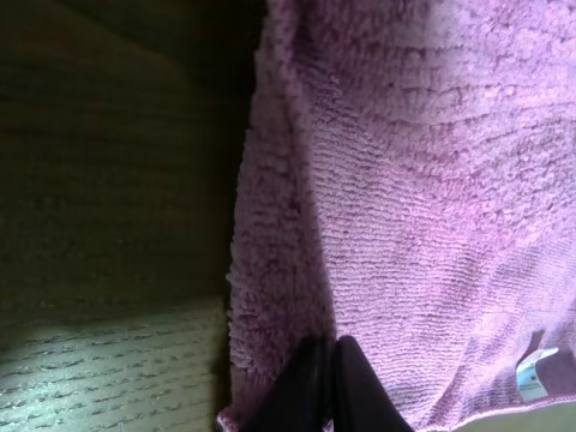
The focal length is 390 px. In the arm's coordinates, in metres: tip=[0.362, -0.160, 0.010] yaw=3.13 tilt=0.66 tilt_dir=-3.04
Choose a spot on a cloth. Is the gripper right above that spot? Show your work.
Cloth: pixel (474, 125)
Spot straight below the gripper: (312, 346)
Offset right in the picture ~ 0.068 m
Offset up in the picture ~ 0.048 m
Picture right, in the arm's axes = (cos(yaw), sin(yaw)) = (cos(3.13), sin(3.13)) = (-1.000, 0.012)
Picture up, in the arm's axes = (-sin(yaw), cos(yaw)) = (-0.012, -1.000)
Move = offset right * picture right + offset up * picture up = 0.068 * (-1.000, 0.012) + 0.048 * (-0.012, -1.000) = (-0.069, -0.047) m
Goal = tip + move = (0.362, -0.160) + (-0.069, -0.047) = (0.293, -0.207) m
Distance to move = sqrt((-0.069)**2 + (-0.047)**2) = 0.083 m
Lined up (within 0.02 m)? 0.083 >= 0.02, so no
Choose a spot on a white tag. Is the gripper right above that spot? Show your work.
White tag: pixel (533, 391)
Spot straight below the gripper: (312, 346)
Offset right in the picture ~ 0.155 m
Offset up in the picture ~ -0.111 m
Picture right, in the arm's axes = (cos(yaw), sin(yaw)) = (cos(3.13), sin(3.13)) = (-1.000, 0.012)
Picture up, in the arm's axes = (-sin(yaw), cos(yaw)) = (-0.012, -1.000)
Move = offset right * picture right + offset up * picture up = 0.155 * (-1.000, 0.012) + (-0.111) * (-0.012, -1.000) = (-0.154, 0.113) m
Goal = tip + move = (0.362, -0.160) + (-0.154, 0.113) = (0.208, -0.047) m
Distance to move = sqrt((-0.154)**2 + 0.113**2) = 0.191 m
Lined up (within 0.02 m)? 0.191 >= 0.02, so no
